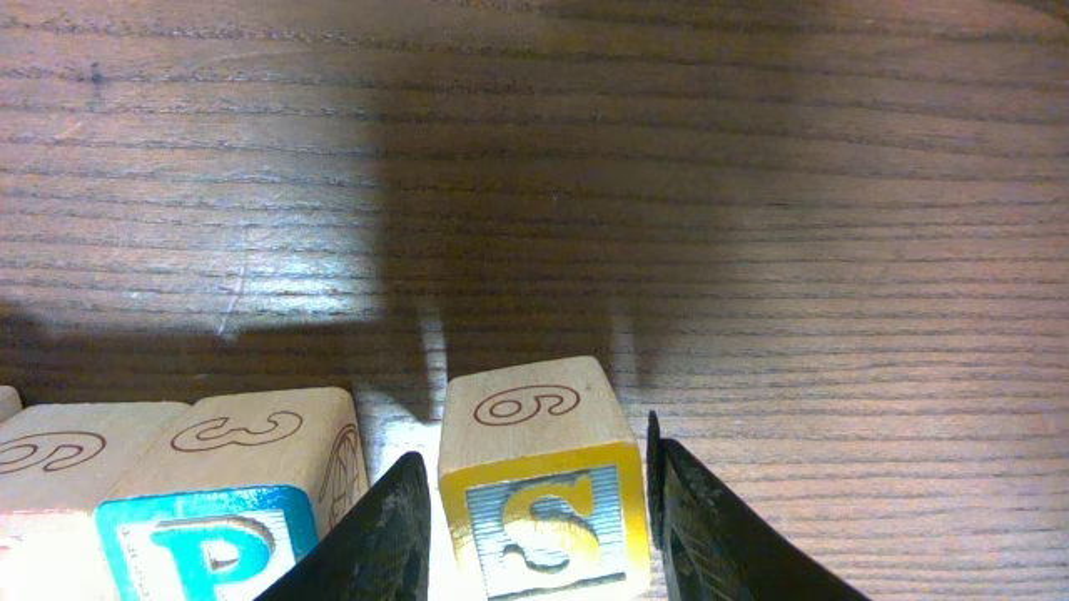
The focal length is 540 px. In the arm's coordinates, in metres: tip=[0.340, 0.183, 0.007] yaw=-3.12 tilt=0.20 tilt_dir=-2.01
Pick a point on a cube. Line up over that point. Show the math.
Cube: pixel (540, 461)
Spot straight below the gripper: (528, 496)
Gap right in the image ≈ 0.001 m
Gap up in the image ≈ 0.016 m
Image right, in the arm's axes = (cos(yaw), sin(yaw)) = (cos(-3.12), sin(-3.12)) = (-1.000, -0.022)
Image up, in the arm's axes = (-sin(yaw), cos(yaw)) = (0.022, -1.000)
Move = gap right × image right + gap up × image up = 0.001 × (-1.000, -0.022) + 0.016 × (0.022, -1.000) = (-0.001, -0.016) m
Goal = tip + move = (0.340, 0.183) + (-0.001, -0.016) = (0.339, 0.167) m
Distance to move = √((-0.001)² + (-0.016)²) = 0.016 m
Already lined up (within 0.02 m)? 0.016 < 0.02, so yes
